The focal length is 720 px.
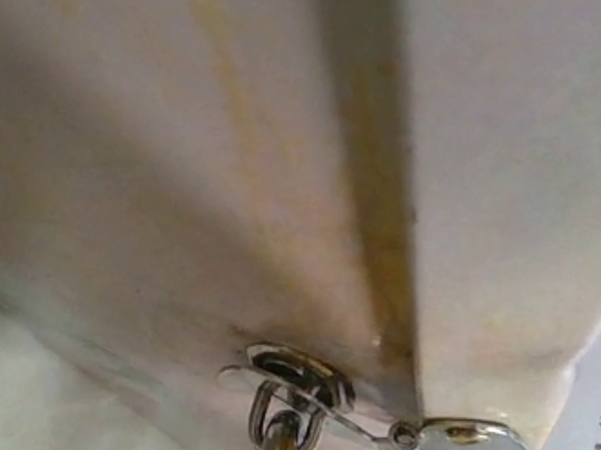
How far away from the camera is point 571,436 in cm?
62.9

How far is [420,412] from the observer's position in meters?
0.090

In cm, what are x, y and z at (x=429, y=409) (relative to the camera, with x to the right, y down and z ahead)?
(1.6, 2.3, 8.8)

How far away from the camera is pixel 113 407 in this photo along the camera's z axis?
155mm

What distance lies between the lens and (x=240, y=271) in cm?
7.7

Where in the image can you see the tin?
[95,89]

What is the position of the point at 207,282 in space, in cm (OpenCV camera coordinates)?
(-1.1, 0.7, 8.2)

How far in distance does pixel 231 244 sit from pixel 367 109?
26 millimetres

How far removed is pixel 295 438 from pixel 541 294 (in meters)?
0.036

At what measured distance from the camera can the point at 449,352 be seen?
76mm

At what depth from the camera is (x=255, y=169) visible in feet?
0.206

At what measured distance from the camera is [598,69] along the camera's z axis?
0.149 ft

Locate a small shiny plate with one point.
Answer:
(469, 445)

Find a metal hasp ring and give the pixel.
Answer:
(287, 371)

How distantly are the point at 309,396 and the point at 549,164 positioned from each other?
0.150 feet

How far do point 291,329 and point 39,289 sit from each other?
0.042m

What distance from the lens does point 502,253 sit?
0.061 meters
